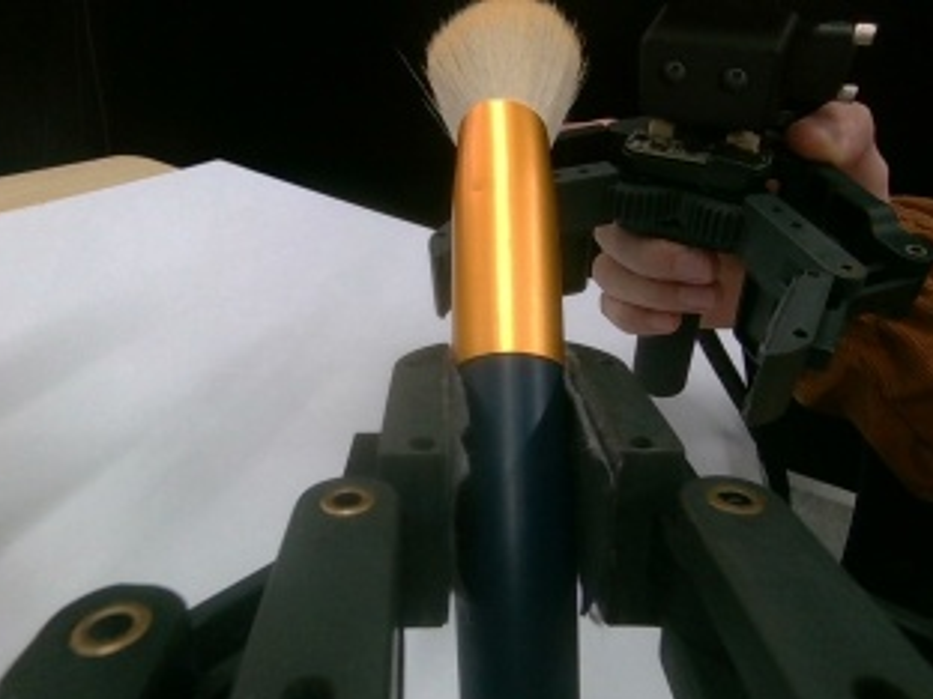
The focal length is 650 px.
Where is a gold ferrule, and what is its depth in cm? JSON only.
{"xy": [506, 252], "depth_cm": 8.8}
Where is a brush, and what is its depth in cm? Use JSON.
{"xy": [506, 49], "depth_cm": 9.9}
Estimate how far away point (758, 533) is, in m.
0.056
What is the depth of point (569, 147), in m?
0.230
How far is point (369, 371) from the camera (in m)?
0.357
